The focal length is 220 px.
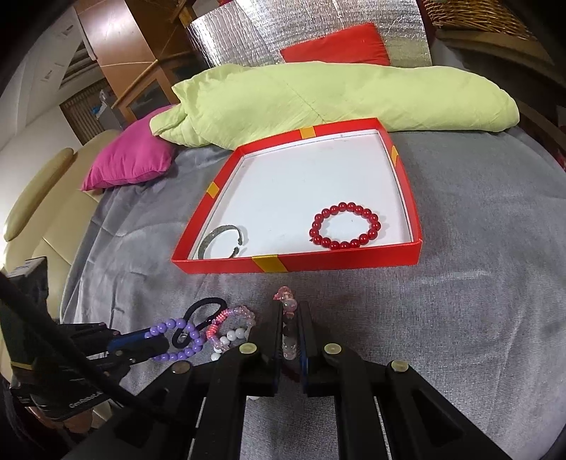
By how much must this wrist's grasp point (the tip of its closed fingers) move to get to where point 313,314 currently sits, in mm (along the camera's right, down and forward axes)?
(21, 16, 40)

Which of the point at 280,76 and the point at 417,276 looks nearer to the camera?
the point at 417,276

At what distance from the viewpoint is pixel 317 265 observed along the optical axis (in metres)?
0.186

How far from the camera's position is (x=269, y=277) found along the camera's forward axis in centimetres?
20.9

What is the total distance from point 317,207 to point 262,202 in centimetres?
8.2

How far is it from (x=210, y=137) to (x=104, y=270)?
0.410 metres

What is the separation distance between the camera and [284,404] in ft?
0.434

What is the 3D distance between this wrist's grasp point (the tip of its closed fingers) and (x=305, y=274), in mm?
70

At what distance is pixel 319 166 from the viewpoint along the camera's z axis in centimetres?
29.1

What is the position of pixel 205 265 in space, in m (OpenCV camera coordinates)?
(-0.090, 0.017, 0.228)

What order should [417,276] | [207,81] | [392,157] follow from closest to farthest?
1. [417,276]
2. [392,157]
3. [207,81]

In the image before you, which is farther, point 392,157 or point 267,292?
point 392,157

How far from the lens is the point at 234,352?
77mm

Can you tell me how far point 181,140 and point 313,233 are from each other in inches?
18.95

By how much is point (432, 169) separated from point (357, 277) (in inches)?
7.46

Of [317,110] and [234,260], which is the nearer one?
[234,260]

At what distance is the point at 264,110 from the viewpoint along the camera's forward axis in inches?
14.35

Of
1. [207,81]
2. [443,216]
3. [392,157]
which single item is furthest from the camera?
[207,81]

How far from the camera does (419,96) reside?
0.799 ft

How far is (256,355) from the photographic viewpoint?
76mm

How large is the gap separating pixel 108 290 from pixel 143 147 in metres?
0.426

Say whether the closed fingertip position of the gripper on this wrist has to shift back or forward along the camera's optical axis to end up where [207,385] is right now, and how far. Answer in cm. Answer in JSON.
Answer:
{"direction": "back", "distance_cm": 6.4}

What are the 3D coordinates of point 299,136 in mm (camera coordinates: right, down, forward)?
(23, -201, 349)

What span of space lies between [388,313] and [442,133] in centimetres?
34.2

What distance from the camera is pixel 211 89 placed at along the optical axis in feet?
1.275

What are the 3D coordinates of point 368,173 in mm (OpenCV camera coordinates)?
(102, -94, 246)

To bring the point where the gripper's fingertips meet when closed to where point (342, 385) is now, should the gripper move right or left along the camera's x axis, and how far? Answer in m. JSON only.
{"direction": "right", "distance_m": 0.017}
